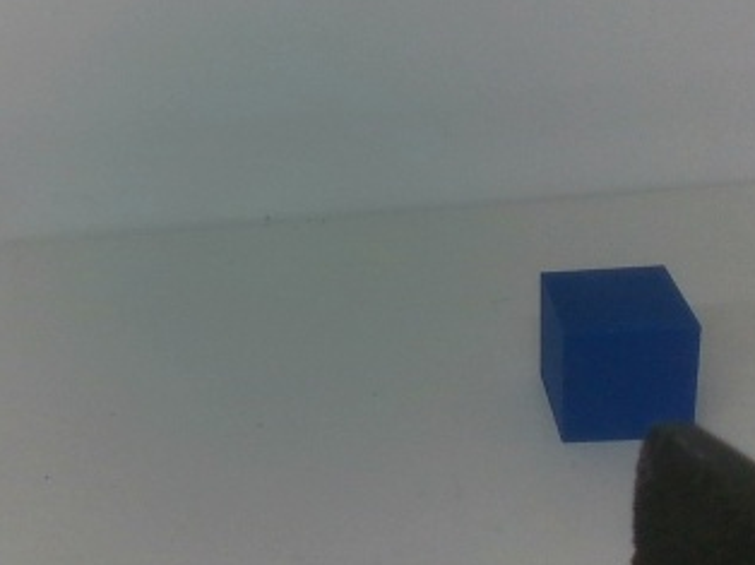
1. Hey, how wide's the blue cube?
0.056 m.
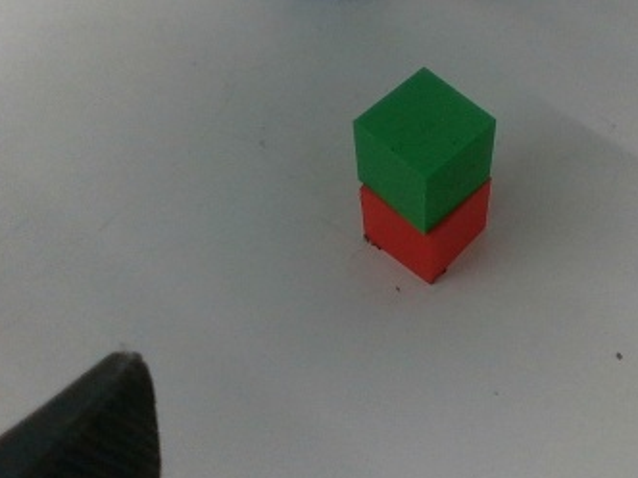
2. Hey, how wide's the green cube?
0.064 m.
